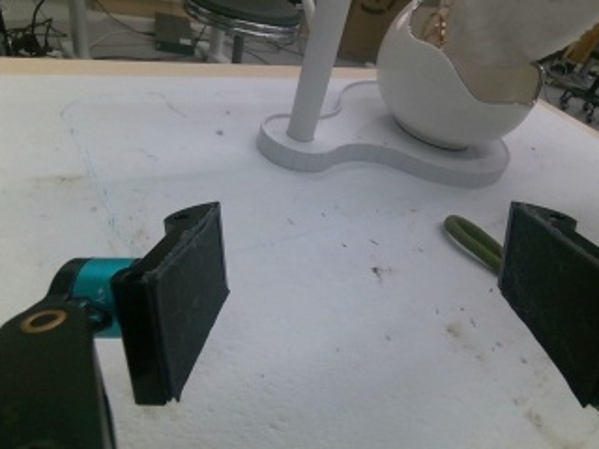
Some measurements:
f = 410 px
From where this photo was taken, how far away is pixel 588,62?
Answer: 327.8 cm
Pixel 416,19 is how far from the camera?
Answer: 31.0 cm
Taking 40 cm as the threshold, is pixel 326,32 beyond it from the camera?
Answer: no
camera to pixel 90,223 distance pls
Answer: 20.6 cm
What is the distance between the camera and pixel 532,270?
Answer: 9.1 cm
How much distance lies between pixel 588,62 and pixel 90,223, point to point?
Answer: 423.9 cm
